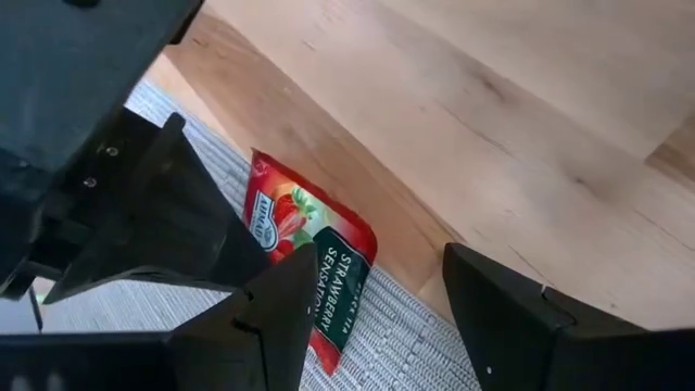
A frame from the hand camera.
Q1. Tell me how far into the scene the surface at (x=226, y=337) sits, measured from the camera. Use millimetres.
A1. 54 mm

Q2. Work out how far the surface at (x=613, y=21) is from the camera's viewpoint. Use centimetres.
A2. 8.7 cm

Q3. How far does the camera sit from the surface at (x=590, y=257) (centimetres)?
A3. 8.9 cm

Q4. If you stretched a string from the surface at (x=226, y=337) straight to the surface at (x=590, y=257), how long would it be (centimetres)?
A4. 8.8 cm

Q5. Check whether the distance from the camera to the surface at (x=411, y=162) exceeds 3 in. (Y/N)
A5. Y

